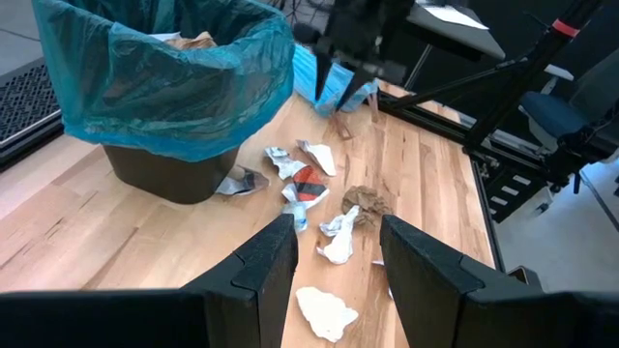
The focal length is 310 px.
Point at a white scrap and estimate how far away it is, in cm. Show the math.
Position in the image: (325, 310)
Edge pixels: (296, 291), (343, 329)
Span in the image = sqrt((343 - 296)**2 + (329 - 291)**2) = 60 px
Real span ~ 7.2 cm
Distance from the camera = focal length * real span / span in the image = 310 * 7.2 / 60 = 37.2 cm
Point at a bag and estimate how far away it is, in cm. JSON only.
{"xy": [170, 101], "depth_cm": 28.1}
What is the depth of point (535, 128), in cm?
222.7
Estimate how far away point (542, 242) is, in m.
2.079
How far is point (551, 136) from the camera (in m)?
2.072
